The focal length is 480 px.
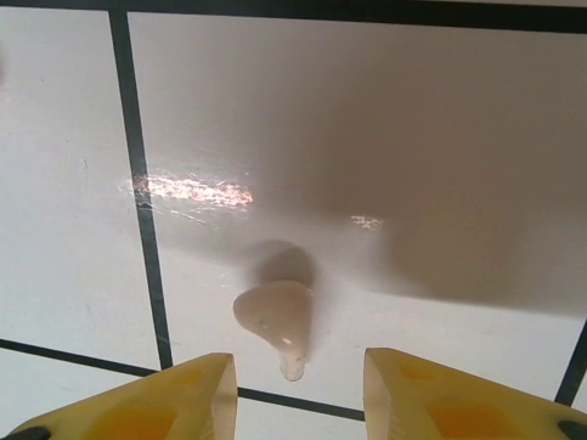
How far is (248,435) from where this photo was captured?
14.4 centimetres

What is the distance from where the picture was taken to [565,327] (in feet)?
0.336

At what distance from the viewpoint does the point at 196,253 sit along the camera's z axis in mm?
114

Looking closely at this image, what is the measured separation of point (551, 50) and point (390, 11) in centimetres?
2.7

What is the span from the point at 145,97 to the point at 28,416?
13.0 centimetres

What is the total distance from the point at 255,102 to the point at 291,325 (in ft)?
0.163

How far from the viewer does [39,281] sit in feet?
0.426

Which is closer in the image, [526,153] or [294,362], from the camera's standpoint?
[526,153]

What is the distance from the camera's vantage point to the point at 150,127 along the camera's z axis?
0.326ft

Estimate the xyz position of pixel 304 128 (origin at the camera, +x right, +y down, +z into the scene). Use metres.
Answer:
(0.002, -0.018, 0.093)

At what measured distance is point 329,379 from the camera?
0.409ft

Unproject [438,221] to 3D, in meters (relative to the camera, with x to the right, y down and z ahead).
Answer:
(0.029, 0.000, 0.096)

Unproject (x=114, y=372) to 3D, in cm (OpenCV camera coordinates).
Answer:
(-5.3, 4.5, 14.2)

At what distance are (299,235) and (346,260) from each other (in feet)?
0.039

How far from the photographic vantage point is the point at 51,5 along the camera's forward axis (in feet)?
0.297

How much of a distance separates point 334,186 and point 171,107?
0.120 ft

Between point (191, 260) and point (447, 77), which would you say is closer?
point (447, 77)

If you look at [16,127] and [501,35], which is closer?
[501,35]

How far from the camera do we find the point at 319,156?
95 mm

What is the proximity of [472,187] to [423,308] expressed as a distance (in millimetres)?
31

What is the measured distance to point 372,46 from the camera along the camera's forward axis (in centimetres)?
8.2
